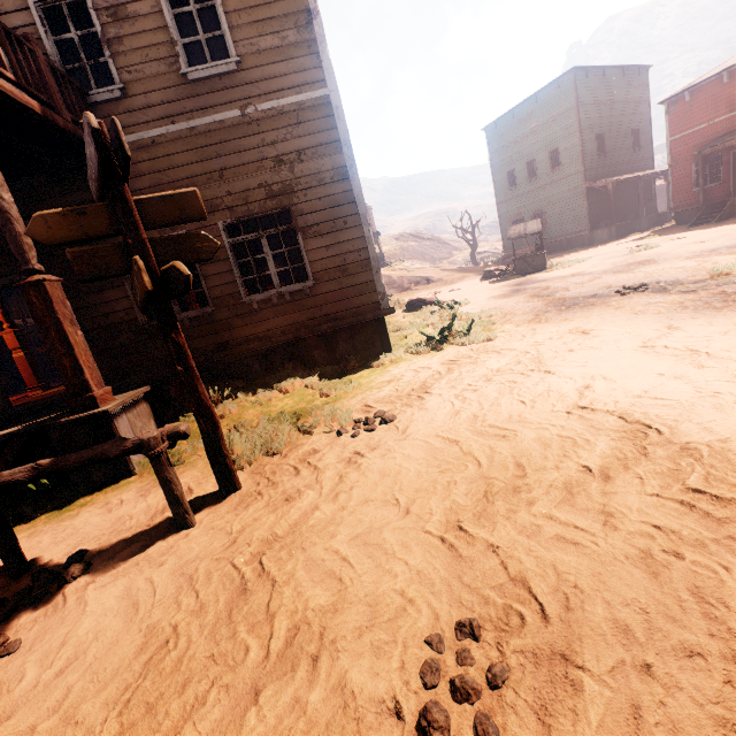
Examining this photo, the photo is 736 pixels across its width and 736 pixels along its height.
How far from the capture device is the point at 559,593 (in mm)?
1832

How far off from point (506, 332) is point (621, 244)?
17.4 metres

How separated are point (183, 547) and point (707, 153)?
26989 millimetres

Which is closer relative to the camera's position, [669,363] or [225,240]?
[669,363]

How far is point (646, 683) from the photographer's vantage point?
1389 millimetres

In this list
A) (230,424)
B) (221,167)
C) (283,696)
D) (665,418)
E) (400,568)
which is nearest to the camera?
(283,696)

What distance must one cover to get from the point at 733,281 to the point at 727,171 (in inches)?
778

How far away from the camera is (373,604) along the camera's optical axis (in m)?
2.04

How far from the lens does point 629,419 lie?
3.16 meters

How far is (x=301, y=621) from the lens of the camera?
205 centimetres

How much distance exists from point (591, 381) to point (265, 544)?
3.74m

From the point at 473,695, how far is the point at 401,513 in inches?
51.3

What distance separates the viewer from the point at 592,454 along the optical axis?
2.80 metres

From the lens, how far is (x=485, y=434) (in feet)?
11.8

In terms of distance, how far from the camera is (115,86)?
618cm

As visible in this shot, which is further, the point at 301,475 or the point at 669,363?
the point at 669,363

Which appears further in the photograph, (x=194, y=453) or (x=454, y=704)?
(x=194, y=453)

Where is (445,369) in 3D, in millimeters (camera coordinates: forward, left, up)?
(5969, -1259, -28)

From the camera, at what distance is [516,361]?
5387 mm

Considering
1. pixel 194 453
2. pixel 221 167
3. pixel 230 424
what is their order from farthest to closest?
pixel 221 167, pixel 230 424, pixel 194 453

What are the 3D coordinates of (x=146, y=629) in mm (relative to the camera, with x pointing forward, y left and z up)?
(2266, 1363, -1611)

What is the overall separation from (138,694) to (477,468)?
8.27 feet

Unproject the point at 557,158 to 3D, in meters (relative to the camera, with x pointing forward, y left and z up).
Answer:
(34.25, -17.61, 19.53)
